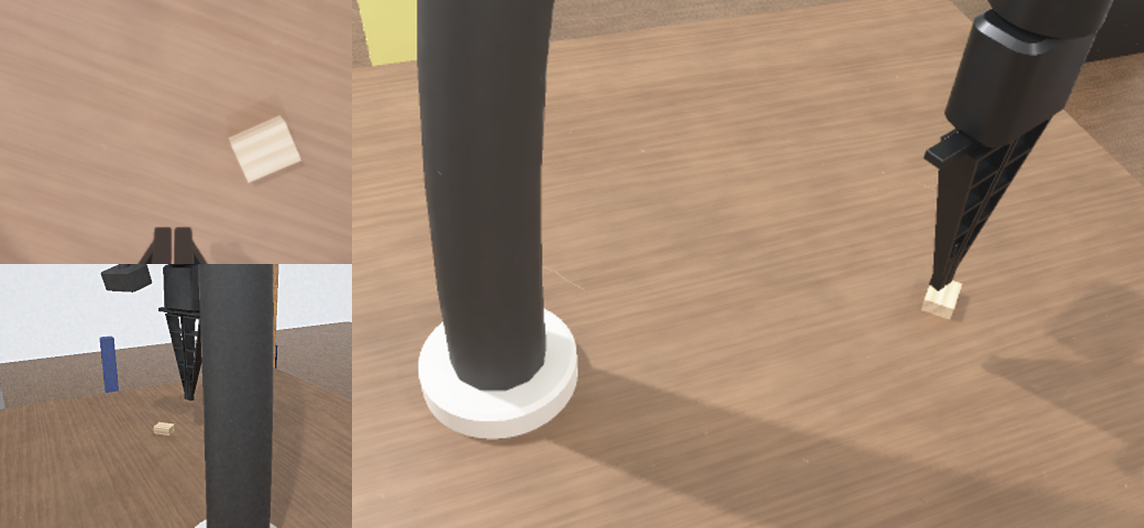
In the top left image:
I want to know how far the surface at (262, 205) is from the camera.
24.2 centimeters
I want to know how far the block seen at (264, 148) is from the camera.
22.2 centimeters
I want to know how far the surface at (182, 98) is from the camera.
22.7 centimeters
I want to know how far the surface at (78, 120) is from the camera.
22.9 centimeters
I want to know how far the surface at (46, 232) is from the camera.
24.6 centimeters
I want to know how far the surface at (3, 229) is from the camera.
24.5 centimeters
